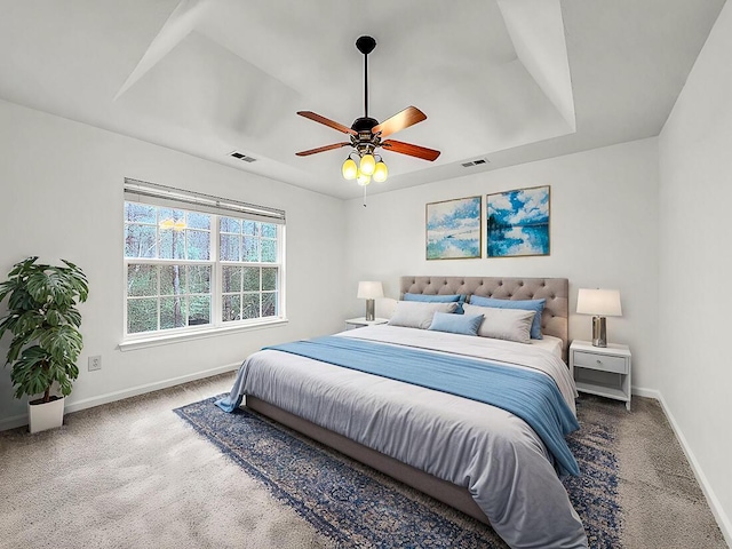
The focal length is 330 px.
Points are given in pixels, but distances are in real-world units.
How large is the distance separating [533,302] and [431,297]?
1175 millimetres

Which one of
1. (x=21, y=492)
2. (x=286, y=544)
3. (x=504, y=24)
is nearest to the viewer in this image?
(x=286, y=544)

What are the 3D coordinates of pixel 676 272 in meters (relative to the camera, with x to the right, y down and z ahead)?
(2.42, -0.01, 2.56)

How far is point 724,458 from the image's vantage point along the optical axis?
163 cm

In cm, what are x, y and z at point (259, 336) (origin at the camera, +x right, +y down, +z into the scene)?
(-144, 84, 443)

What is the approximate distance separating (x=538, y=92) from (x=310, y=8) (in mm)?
2084

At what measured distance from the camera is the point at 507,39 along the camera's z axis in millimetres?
2627

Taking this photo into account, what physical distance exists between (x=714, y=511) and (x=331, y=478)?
203 cm

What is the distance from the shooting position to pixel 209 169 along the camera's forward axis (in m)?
3.88

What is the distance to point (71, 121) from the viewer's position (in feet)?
9.59

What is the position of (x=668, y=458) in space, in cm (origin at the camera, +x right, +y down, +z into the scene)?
(203, 123, 221)

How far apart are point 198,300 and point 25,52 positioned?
2512 mm

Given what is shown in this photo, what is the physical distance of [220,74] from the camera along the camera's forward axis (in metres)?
2.90

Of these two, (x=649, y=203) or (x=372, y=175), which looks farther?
(x=649, y=203)

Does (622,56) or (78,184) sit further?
(78,184)

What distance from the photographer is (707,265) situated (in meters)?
1.91

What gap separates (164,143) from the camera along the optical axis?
3.41 meters

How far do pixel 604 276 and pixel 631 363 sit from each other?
91 centimetres

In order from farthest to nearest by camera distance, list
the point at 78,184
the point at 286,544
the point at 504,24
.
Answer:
the point at 78,184
the point at 504,24
the point at 286,544

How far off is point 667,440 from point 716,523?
914 mm

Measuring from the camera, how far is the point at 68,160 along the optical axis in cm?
291

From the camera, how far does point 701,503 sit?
5.84 feet
